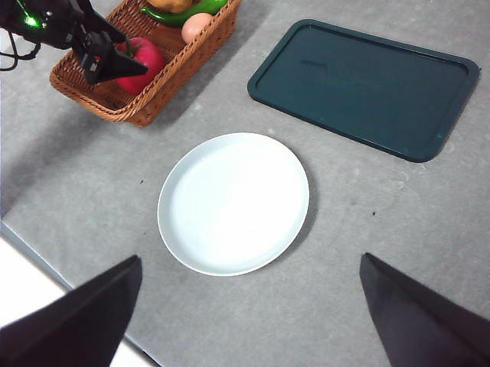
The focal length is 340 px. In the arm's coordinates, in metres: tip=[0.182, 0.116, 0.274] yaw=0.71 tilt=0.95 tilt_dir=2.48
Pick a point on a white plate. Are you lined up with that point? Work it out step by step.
White plate: at (233, 202)
Where the gripper would land if lowered straight down: (319, 348)
Error right in the image: about -0.084 m
Error up in the image: about 0.161 m
Image right, in the arm's axes = (cos(yaw), sin(yaw)) = (cos(0.71), sin(0.71)) = (0.758, 0.652)
Image up, in the arm's axes = (-sin(yaw), cos(yaw)) = (-0.652, 0.758)
Move = error right * image right + error up * image up = -0.084 * (0.758, 0.652) + 0.161 * (-0.652, 0.758) = (-0.169, 0.067) m
Goal = tip + move = (0.182, 0.116) + (-0.169, 0.067) = (0.013, 0.183) m
Length of the move = sqrt((-0.169)^2 + 0.067^2) = 0.182 m
Lined up (within 0.02 m)? 0.182 >= 0.02, so no
